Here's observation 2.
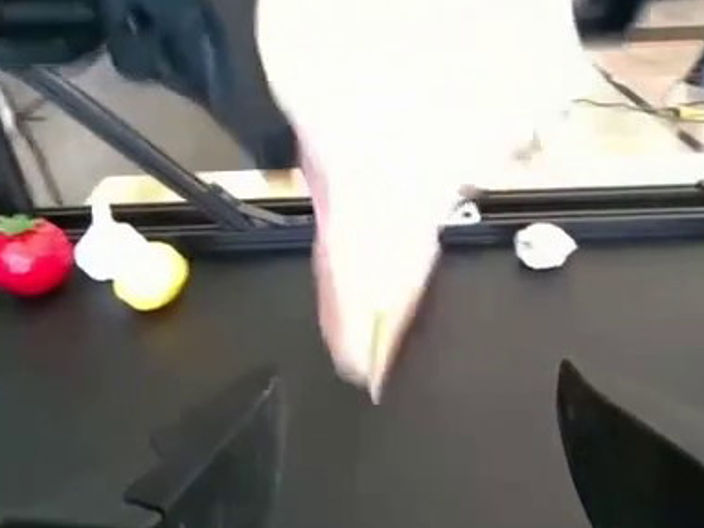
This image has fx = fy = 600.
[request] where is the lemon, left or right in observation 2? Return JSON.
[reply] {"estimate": "left"}
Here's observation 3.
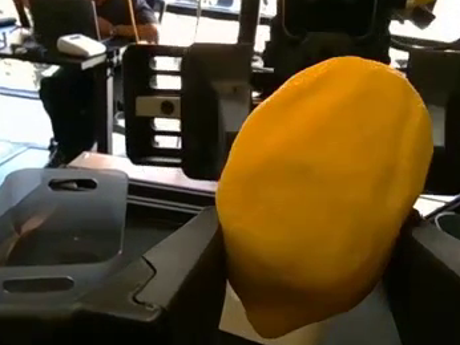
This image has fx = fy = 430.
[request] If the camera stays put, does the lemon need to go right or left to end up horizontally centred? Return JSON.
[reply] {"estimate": "left"}
